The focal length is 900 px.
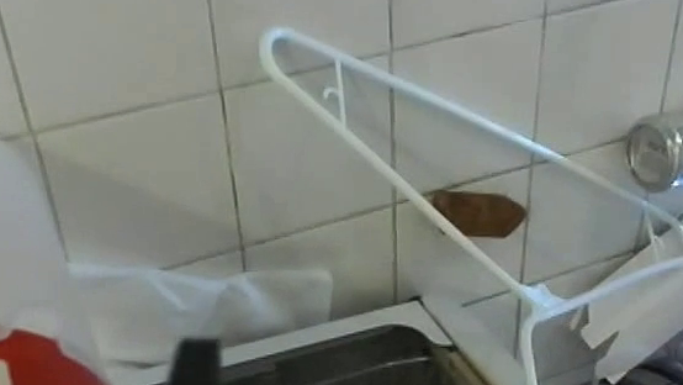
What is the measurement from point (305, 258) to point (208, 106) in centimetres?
13.6

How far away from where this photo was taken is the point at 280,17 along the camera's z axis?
0.53 m

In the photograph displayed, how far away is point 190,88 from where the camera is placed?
0.53 meters

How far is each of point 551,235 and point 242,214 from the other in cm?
25.8

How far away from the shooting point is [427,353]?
0.61 meters

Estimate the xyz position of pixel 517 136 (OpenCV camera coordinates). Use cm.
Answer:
(12.2, -3.8, 64.3)

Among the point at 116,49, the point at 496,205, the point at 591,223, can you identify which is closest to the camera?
the point at 116,49

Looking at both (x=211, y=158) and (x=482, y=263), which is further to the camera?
(x=482, y=263)

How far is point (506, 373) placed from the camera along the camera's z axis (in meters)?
0.57

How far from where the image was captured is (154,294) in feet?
1.85

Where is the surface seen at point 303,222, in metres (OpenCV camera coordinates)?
(-0.026, 0.021, 0.605)

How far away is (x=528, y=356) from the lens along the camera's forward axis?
546 mm

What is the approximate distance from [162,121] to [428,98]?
17.6cm

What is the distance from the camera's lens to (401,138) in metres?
0.61

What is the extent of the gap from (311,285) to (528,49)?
0.701 feet

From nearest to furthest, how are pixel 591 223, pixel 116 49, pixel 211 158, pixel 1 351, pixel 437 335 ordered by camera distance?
pixel 1 351 → pixel 116 49 → pixel 211 158 → pixel 437 335 → pixel 591 223

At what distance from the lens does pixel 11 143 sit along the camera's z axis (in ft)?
1.63

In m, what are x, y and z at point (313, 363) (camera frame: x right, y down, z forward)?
(-0.019, 0.114, 0.595)

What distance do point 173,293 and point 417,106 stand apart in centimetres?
19.9

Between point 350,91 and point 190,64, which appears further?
point 350,91

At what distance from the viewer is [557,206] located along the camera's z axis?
693mm

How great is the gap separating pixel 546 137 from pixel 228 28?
10.03 inches

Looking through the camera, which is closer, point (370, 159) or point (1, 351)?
point (1, 351)
